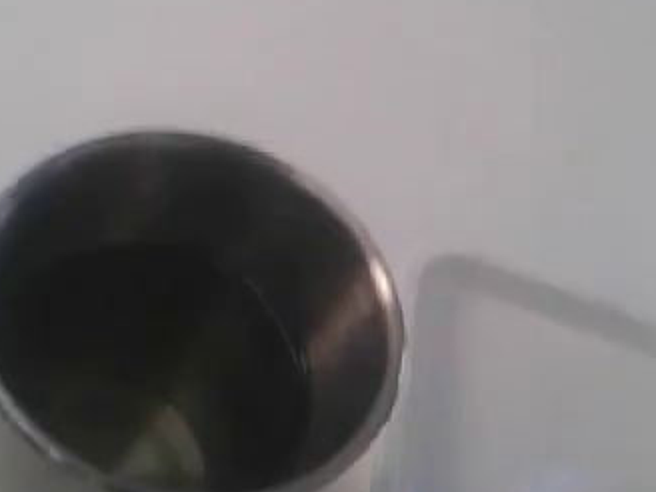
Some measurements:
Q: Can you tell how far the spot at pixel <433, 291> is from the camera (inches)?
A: Its depth is about 15.1 inches.
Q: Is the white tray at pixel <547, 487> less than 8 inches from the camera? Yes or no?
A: No
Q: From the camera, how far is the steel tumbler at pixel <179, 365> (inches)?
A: Depth: 10.6 inches.
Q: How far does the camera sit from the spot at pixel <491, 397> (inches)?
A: 14.4 inches from the camera.
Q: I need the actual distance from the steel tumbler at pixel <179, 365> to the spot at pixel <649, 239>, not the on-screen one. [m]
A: roughly 0.266 metres
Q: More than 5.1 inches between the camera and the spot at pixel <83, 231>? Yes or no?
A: Yes
